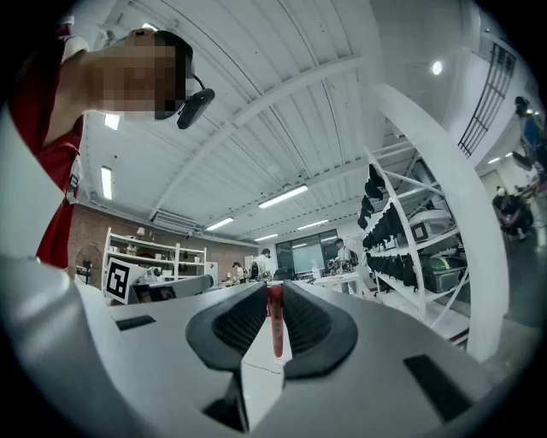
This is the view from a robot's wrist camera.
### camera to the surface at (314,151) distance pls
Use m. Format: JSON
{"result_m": 2.202}

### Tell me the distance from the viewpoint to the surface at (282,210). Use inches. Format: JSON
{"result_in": 171.8}

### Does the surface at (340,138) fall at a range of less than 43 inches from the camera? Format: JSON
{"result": false}

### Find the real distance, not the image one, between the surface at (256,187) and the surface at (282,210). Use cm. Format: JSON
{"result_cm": 156.9}

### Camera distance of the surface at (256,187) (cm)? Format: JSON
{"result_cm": 304.0}

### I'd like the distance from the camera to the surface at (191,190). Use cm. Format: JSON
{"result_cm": 276.6}

